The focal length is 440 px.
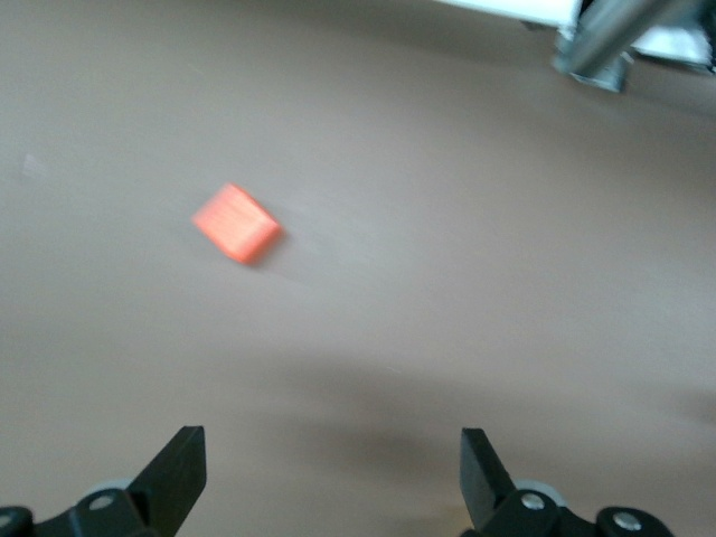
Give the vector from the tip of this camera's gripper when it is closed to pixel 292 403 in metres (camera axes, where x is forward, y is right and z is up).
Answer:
(0.256, -0.057, -0.064)

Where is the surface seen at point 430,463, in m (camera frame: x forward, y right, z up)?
(0.422, 0.067, -0.186)

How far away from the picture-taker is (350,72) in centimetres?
43.0

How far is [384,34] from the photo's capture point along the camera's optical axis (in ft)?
1.417

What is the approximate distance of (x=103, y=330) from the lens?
418mm

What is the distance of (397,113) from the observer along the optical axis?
0.430 m

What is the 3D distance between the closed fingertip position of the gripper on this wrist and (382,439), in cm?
27.7

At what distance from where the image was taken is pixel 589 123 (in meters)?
0.433

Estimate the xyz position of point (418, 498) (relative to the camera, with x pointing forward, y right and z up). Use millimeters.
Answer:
(421, 56, -220)

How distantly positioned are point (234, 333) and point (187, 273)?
75 millimetres

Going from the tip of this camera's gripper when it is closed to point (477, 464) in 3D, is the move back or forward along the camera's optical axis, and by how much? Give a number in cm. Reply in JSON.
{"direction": "back", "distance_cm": 3.8}

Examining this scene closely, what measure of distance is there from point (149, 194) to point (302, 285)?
0.175 m

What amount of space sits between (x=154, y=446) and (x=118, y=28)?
1.355 ft

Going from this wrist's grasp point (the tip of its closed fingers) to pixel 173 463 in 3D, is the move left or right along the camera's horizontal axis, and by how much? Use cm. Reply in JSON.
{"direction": "left", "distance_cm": 4.4}

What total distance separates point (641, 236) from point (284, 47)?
0.404m

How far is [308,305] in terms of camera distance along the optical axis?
1.387 ft

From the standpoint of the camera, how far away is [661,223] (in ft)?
1.417

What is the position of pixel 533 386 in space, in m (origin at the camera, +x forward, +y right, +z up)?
(0.424, 0.169, -0.111)

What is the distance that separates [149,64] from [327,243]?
0.821ft

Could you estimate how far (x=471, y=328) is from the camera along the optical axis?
0.425 meters

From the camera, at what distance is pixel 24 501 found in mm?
414

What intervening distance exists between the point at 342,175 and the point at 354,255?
8.0 cm
